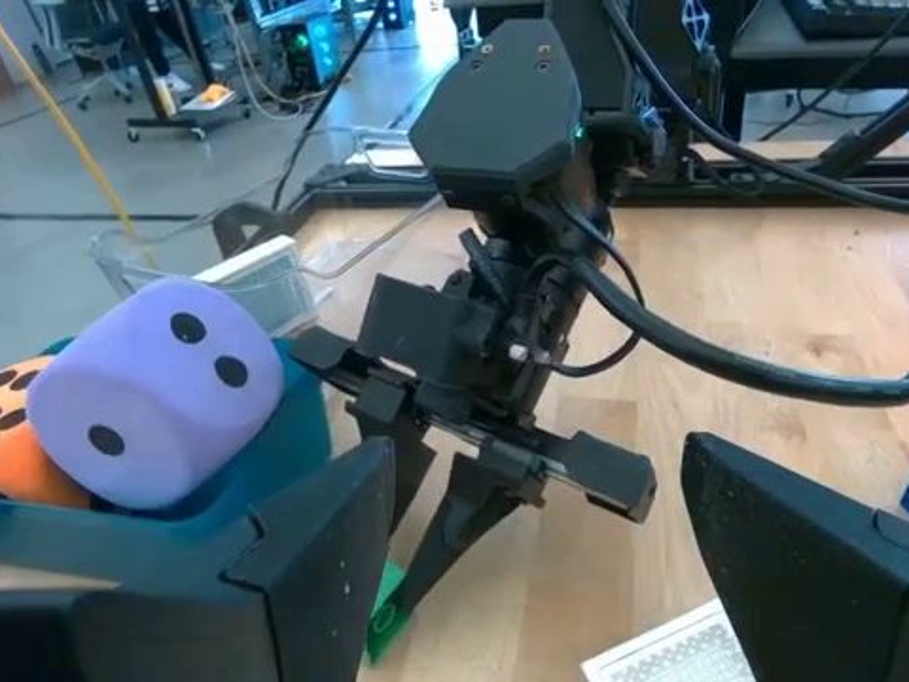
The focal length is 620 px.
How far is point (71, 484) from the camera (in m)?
0.280
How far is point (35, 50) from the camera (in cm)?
432.4
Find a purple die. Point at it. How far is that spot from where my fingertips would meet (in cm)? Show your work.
Where the fingertips would meet: pixel (535, 454), depth: about 11.0 cm
Purple die: pixel (156, 396), depth: about 24.6 cm
Forward = object depth - fingertip depth = 24.6 - 11.0 = 13.6 cm
Right of the fingertips: about -14.0 cm
Down from the fingertips: about 0.1 cm
Total distance = sqrt(forward^2 + right^2 + down^2) = sqrt(13.6^2 + (-14.0)^2 + 0.1^2) = 19.5 cm
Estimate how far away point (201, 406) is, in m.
0.256
